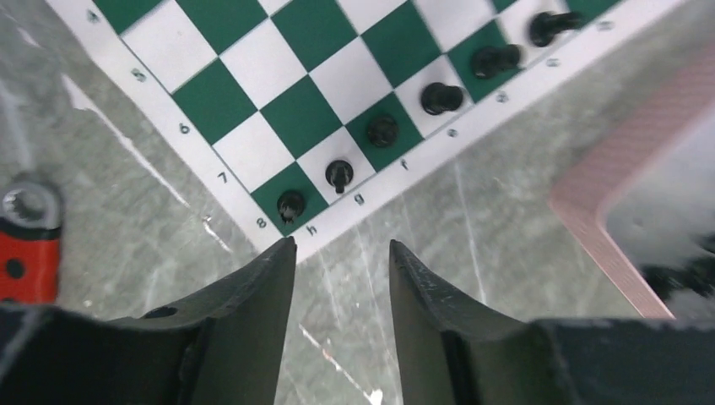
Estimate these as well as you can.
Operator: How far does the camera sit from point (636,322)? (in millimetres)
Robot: 34 mm
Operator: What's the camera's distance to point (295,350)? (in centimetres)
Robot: 27 cm
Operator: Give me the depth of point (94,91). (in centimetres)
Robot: 21 cm
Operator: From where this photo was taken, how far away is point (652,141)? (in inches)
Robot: 8 in
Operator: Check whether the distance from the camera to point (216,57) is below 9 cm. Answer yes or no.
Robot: no
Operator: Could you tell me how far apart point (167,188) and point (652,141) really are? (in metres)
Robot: 0.29 m
